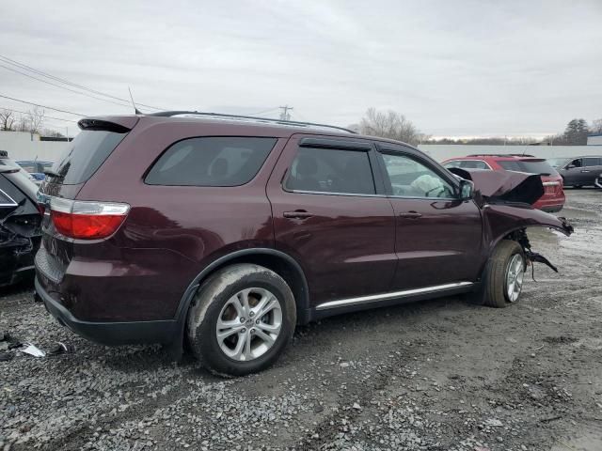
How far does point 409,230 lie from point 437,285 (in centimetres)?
75

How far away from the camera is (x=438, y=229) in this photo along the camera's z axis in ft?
14.2

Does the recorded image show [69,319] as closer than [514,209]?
Yes

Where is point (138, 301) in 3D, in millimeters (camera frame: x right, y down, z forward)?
(-1013, 473, 2885)

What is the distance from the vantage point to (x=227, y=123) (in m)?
3.37

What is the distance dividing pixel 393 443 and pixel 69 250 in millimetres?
2254

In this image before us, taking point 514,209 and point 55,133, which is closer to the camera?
point 514,209

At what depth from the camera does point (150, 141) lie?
302cm

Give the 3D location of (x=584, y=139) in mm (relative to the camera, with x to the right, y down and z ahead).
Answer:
(44822, -13603, 73062)

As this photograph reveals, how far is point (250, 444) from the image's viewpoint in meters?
2.56

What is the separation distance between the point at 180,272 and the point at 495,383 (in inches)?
92.6

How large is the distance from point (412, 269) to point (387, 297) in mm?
356

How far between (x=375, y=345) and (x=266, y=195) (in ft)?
5.39

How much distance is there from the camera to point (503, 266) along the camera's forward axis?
4.91 m

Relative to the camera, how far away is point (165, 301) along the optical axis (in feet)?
9.72

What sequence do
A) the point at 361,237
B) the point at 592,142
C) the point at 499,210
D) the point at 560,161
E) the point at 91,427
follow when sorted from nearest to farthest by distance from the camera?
the point at 91,427 → the point at 361,237 → the point at 499,210 → the point at 560,161 → the point at 592,142

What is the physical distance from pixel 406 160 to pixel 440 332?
1.64m

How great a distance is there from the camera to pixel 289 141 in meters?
3.59

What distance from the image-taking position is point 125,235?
2.80 meters

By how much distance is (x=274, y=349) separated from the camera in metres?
3.40

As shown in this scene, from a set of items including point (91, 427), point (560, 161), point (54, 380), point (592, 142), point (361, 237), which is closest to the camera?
point (91, 427)

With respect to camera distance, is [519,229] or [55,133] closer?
[519,229]

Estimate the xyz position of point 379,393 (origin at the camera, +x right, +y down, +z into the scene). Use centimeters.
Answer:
(53, 114, 314)
